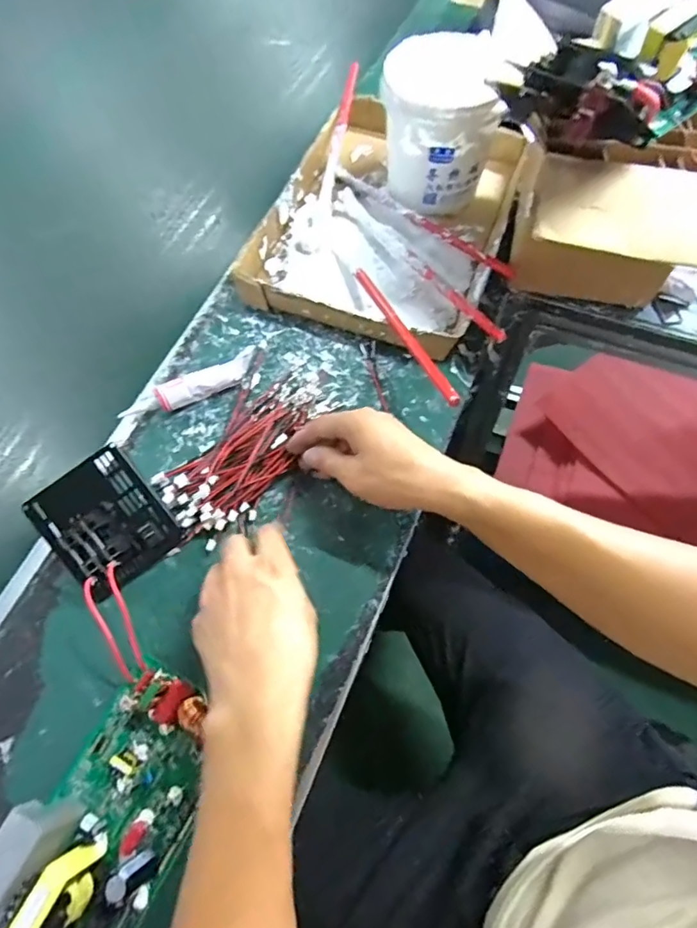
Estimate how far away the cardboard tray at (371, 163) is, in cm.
54.9
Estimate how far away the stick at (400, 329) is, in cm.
44.4
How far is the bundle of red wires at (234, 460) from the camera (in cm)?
44.1
